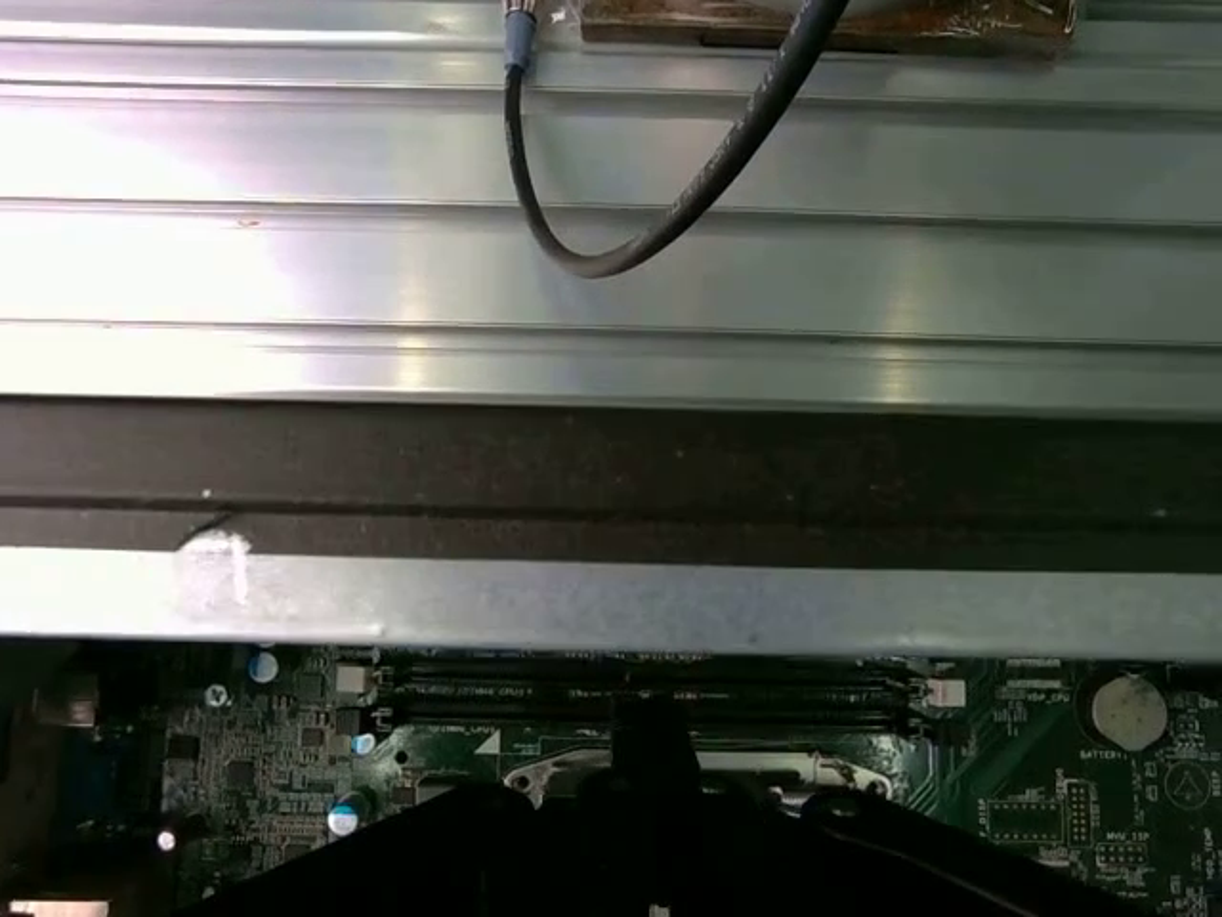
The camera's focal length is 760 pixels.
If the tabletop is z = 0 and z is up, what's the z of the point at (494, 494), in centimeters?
Approx. 18.4 centimetres

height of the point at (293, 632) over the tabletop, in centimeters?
Approx. 18.3 centimetres

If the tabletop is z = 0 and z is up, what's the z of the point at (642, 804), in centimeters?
Approx. 13.0 centimetres

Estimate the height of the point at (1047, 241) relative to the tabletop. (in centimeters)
Approx. 0.0 centimetres

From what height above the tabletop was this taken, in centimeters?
Approx. 24.3 centimetres

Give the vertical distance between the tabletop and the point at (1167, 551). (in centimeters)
Approx. 18.4 centimetres

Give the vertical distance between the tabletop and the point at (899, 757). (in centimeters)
Approx. 3.5 centimetres

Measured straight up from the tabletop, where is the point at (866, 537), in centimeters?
Approx. 18.3 centimetres

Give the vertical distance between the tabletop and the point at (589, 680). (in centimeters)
Approx. 3.5 centimetres

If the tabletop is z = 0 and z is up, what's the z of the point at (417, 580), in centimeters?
Approx. 18.3 centimetres

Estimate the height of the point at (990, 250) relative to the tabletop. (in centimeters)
Approx. 0.0 centimetres

